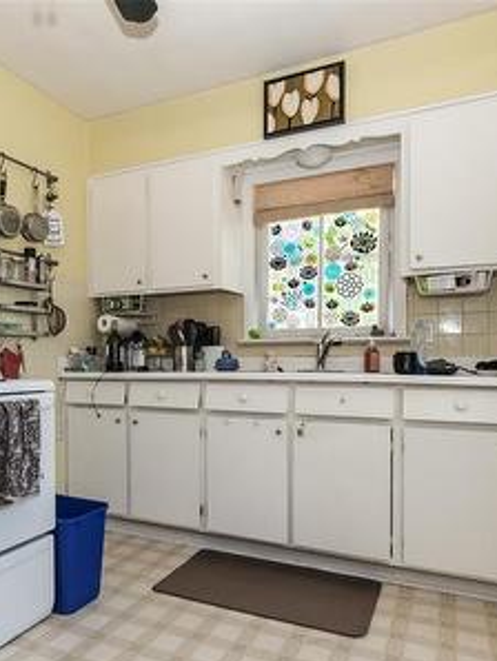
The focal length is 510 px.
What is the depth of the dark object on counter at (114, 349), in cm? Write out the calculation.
Edge pixels: (115, 331), (115, 371)
Actual span ≈ 25.6 cm
Span in pixels = 371 - 331 = 40 px
Distance = focal length × actual span / span in pixels = 510 × 25.6 / 40 = 326.4 cm
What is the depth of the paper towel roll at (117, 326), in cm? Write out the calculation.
Edge pixels: (96, 324), (138, 327)
Actual span ≈ 27.3 cm
Span in pixels = √((138 - 96)² + (327 - 324)²) = 42 px
Distance = focal length × actual span / span in pixels = 510 × 27.3 / 42 = 331.5 cm
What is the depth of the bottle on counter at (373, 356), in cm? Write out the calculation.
Edge pixels: (372, 339), (372, 373)
Actual span ≈ 17.8 cm
Span in pixels = 373 - 339 = 34 px
Distance = focal length × actual span / span in pixels = 510 × 17.8 / 34 = 267.0 cm
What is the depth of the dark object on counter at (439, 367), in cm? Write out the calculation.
Edge pixels: (423, 367), (458, 367)
Actual span ≈ 16.3 cm
Span in pixels = 458 - 423 = 35 px
Distance = focal length × actual span / span in pixels = 510 × 16.3 / 35 = 237.5 cm
